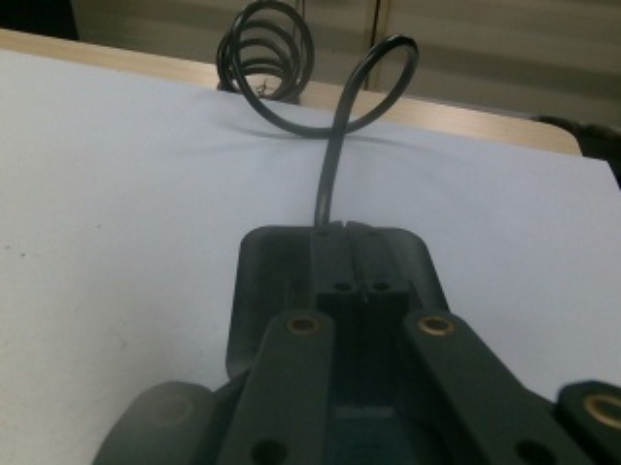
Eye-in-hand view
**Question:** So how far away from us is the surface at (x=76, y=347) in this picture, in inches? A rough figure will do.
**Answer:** About 6 in.

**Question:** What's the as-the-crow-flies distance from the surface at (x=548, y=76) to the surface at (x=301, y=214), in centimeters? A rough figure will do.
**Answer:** I get 132 cm.

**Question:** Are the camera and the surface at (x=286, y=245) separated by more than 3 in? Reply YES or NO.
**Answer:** YES

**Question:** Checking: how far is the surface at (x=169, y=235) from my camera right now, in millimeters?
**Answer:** 217 mm or so.

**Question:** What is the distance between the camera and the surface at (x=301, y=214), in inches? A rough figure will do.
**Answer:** Approximately 9 in.

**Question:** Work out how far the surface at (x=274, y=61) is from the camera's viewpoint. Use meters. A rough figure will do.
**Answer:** The depth is 0.39 m.

